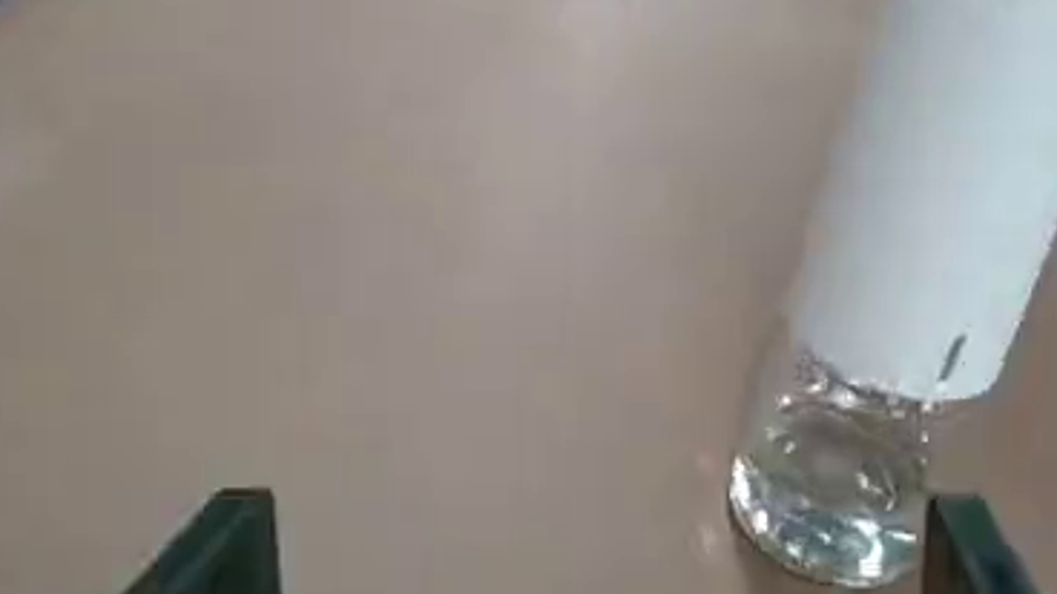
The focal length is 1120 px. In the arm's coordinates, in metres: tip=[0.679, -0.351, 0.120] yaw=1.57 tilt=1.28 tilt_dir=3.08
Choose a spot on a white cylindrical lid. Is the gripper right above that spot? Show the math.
White cylindrical lid: pixel (1012, 24)
Going straight down, the gripper lands: below the image
Offset right in the image ≈ 0.074 m
Offset up in the image ≈ 0.111 m
Image right, in the arm's axes = (cos(yaw), sin(yaw)) = (cos(1.57), sin(1.57)) = (0.001, 1.000)
Image up, in the arm's axes = (-sin(yaw), cos(yaw)) = (-1.000, 0.001)
Move = offset right · image right + offset up · image up = 0.074 · (0.001, 1.000) + 0.111 · (-1.000, 0.001) = (-0.111, 0.074) m
Target = tip + move = (0.679, -0.351) + (-0.111, 0.074) = (0.568, -0.277) m
Length of the move = √((-0.111)² + 0.074²) = 0.133 m
Lined up (within 0.02 m)? 0.133 ≥ 0.02, so no
